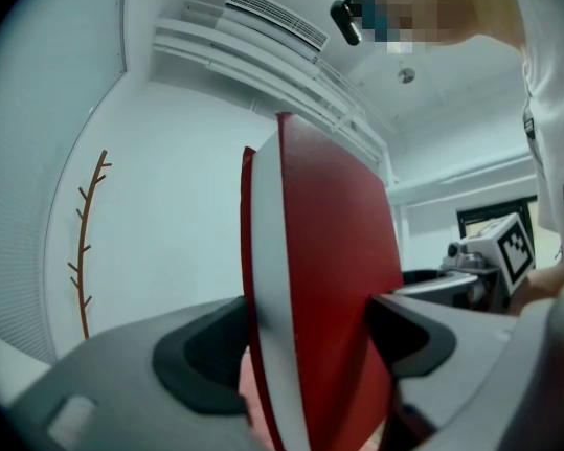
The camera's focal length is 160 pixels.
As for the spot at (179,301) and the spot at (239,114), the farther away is the spot at (239,114).
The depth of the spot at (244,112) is 138 centimeters.
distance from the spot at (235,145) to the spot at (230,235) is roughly 79 centimeters
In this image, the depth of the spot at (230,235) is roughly 118 centimeters.
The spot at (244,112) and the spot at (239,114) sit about 7 centimeters from each other.
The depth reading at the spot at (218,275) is 110 centimeters.
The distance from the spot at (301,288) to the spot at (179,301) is 122 centimeters.
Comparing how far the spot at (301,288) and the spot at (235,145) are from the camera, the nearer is the spot at (301,288).
